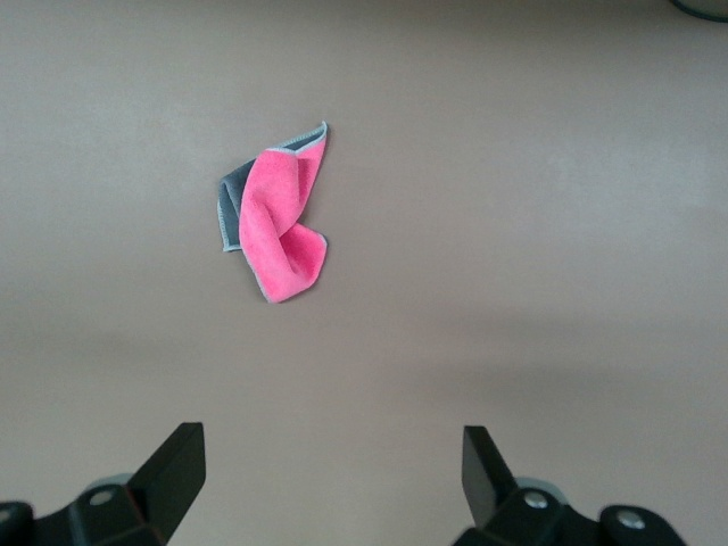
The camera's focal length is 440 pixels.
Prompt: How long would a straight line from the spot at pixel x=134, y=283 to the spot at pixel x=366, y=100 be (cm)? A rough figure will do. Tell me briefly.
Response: Just about 38 centimeters.

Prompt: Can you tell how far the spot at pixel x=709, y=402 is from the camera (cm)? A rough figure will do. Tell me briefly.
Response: About 61 centimeters.

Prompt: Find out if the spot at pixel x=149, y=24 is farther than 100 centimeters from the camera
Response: no

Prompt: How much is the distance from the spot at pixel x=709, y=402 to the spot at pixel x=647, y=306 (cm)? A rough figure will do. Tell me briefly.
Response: About 17 centimeters.

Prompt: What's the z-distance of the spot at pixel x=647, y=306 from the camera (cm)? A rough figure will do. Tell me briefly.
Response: Looks like 59 centimeters.

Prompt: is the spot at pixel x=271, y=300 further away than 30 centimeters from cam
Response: yes

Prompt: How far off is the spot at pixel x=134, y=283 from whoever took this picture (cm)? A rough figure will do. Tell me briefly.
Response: 57 centimeters, roughly.

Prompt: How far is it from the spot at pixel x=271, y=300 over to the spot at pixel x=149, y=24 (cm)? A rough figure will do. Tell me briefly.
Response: Around 36 centimeters.

